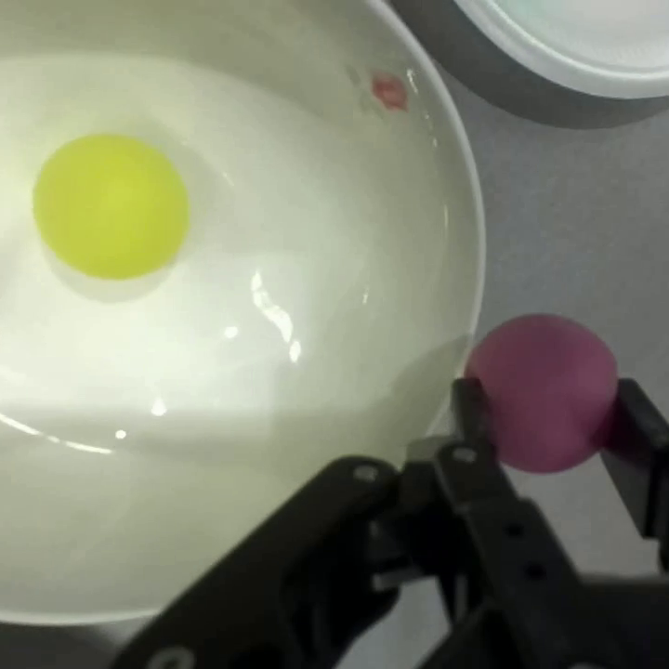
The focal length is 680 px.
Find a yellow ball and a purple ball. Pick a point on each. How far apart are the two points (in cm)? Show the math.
Yellow ball: pixel (110, 206), depth ≈ 17.5 cm
Purple ball: pixel (543, 352), depth ≈ 16.3 cm
Difference across the image ≈ 11.5 cm
Depth difference = 17.5 - 16.3 = 1.2 cm
Total distance = sqrt(difference across the image^2 + depth difference^2) = sqrt(11.5^2 + 1.2^2) = 11.6 cm
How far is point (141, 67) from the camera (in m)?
0.19
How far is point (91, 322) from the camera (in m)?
0.21
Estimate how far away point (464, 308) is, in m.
0.20
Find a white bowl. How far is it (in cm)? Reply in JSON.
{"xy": [339, 232], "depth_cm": 22.4}
